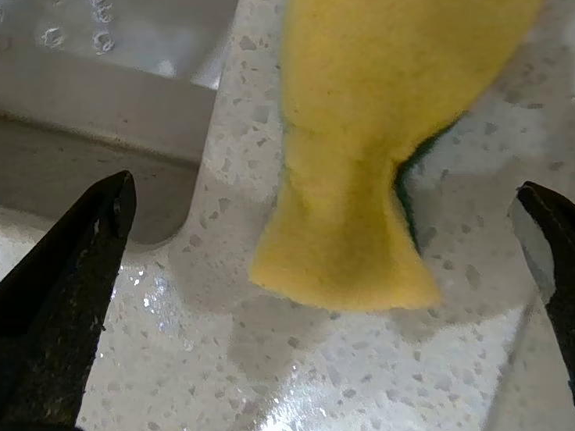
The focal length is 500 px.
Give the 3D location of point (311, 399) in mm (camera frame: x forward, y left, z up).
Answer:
(146, -7, -53)

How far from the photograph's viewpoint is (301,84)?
0.394ft

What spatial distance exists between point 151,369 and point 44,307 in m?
0.072

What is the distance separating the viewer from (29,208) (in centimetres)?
14.9

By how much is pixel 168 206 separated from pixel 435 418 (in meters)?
0.099

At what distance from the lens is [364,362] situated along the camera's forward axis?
144 millimetres

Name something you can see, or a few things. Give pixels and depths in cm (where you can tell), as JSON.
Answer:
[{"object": "sponge", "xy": [394, 90], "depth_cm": 11.9}, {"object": "counter strip", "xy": [216, 371], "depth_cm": 14.5}, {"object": "sink", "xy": [11, 75]}]

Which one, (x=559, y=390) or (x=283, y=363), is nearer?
(x=559, y=390)

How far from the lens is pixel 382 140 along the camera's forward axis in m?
0.122

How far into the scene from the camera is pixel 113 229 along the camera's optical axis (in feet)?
0.364

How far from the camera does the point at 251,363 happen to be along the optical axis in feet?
0.474

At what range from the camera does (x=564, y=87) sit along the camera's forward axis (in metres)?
0.137

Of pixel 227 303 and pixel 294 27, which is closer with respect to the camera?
pixel 294 27

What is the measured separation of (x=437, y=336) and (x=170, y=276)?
7.7 centimetres

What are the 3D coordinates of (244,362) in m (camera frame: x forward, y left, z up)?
(0.145, 0.012, -0.042)

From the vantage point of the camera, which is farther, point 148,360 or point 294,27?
point 148,360

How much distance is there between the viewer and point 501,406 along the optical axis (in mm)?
136

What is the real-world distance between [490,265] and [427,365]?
0.110ft
